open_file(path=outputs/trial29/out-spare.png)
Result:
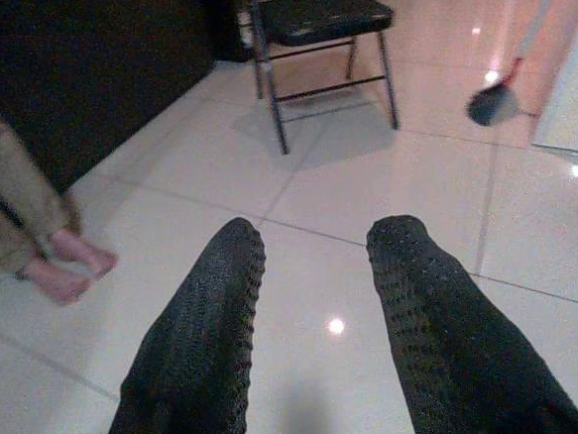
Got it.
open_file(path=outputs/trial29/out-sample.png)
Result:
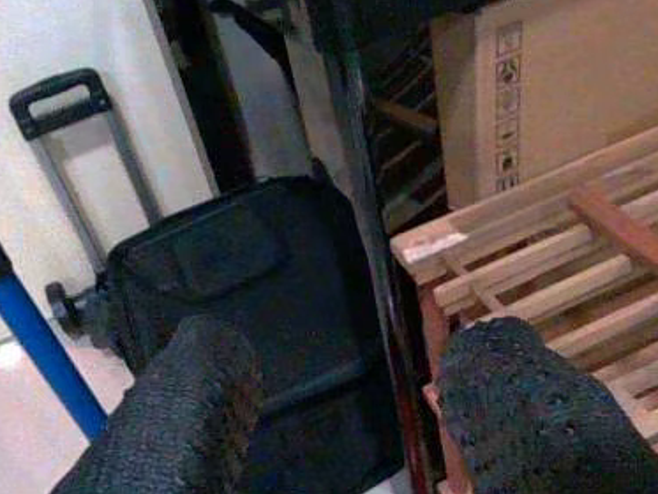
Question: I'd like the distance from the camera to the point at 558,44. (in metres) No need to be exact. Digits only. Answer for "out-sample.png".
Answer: 0.59

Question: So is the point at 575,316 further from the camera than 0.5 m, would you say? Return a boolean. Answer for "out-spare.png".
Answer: True

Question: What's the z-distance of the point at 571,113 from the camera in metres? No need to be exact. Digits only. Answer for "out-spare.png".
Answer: 1.11

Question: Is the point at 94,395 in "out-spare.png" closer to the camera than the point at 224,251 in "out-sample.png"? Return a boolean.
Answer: True

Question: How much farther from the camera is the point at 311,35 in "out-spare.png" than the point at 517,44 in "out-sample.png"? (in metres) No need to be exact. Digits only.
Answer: 0.50

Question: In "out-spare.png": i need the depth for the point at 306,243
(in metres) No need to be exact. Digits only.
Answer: 1.03

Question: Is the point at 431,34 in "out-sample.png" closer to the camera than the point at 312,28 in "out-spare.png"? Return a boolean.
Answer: True

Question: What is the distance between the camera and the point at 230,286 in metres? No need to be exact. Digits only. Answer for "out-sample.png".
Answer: 0.96

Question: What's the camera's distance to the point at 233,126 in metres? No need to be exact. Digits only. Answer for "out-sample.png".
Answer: 1.23

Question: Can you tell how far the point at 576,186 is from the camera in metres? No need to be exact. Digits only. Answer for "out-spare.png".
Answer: 1.08

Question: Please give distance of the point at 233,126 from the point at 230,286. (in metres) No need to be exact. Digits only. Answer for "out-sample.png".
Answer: 0.37

